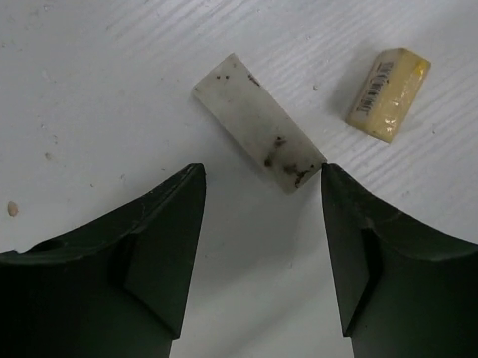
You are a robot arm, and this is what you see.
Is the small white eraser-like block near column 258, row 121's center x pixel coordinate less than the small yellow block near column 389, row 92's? Yes.
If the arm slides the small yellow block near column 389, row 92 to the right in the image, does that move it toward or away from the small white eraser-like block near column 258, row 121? Away from.
